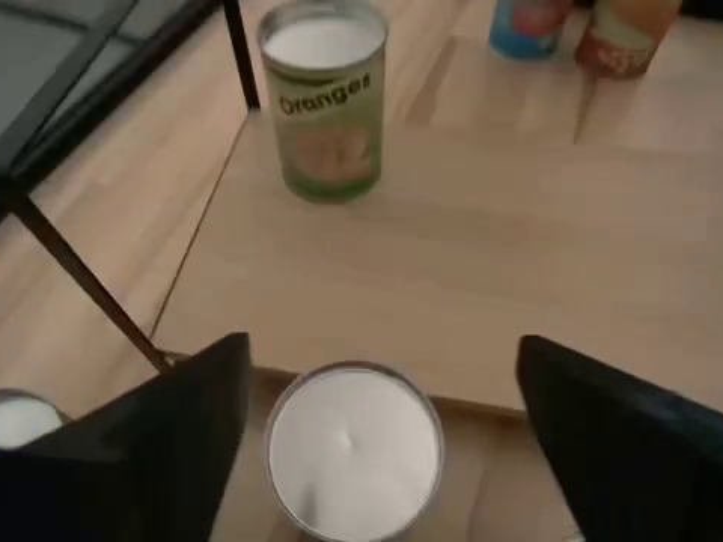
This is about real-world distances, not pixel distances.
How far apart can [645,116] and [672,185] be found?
0.128 meters

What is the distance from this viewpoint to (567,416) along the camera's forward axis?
88 millimetres

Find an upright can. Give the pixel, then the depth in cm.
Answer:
[353, 446], 18.6 cm

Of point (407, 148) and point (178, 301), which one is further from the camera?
point (407, 148)

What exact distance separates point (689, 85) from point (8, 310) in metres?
0.590

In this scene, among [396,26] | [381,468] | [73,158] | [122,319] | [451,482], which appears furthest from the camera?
[396,26]

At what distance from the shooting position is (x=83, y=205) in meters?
0.373

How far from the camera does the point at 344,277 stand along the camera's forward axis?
291mm

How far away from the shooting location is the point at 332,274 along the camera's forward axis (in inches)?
11.48

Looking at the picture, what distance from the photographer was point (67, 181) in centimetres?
38.7

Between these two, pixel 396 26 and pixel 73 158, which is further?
pixel 396 26

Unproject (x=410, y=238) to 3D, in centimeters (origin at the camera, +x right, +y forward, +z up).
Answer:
(3.0, 30.7, 2.0)

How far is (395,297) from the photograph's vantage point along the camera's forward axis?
28.4cm

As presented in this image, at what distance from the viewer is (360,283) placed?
0.947 ft

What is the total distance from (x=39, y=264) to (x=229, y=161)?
15.6 centimetres

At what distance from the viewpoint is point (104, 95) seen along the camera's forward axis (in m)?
0.423

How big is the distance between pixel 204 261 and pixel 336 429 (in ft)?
0.503

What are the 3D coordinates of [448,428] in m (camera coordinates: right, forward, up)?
(0.050, 0.283, -0.091)
